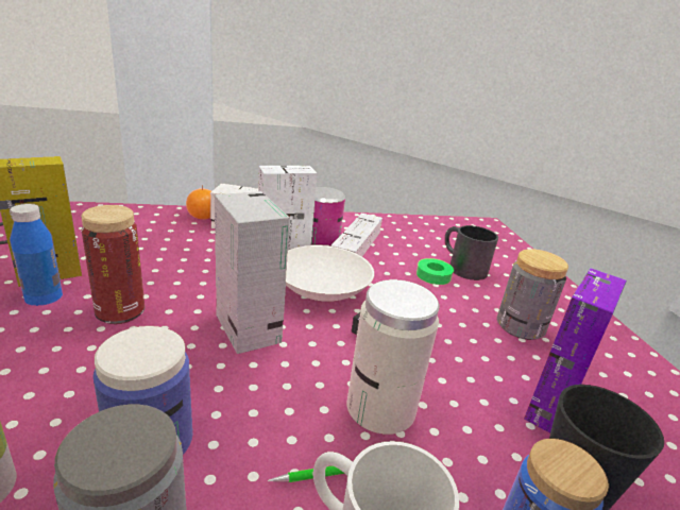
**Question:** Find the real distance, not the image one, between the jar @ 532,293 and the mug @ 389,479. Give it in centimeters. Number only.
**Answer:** 36.9

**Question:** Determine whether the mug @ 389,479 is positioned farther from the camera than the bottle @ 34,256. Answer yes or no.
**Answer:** no

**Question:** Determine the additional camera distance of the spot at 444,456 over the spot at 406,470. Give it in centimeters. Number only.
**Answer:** 9.6

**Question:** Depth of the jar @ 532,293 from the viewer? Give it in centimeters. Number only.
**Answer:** 64.3

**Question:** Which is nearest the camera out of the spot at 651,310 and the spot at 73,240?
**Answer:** spot at 73,240

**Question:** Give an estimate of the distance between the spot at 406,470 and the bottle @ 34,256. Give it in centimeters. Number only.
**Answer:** 53.4

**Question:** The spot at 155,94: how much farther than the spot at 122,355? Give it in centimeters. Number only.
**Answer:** 137.2

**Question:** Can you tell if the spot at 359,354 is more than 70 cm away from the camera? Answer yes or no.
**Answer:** no

